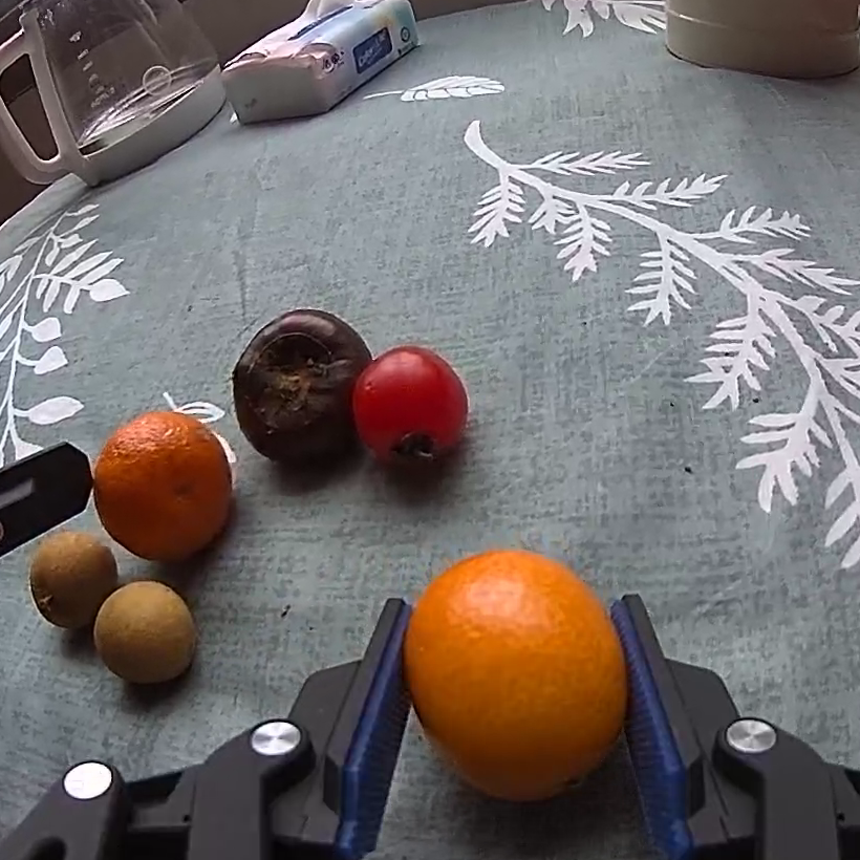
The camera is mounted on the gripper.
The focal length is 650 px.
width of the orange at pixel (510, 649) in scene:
3.4 cm
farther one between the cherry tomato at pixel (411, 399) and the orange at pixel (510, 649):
the cherry tomato
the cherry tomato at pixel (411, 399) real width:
2.8 cm
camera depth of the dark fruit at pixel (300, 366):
16.6 cm
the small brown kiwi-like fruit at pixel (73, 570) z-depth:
14.3 cm
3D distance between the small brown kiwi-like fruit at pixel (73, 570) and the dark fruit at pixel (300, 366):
8.6 cm
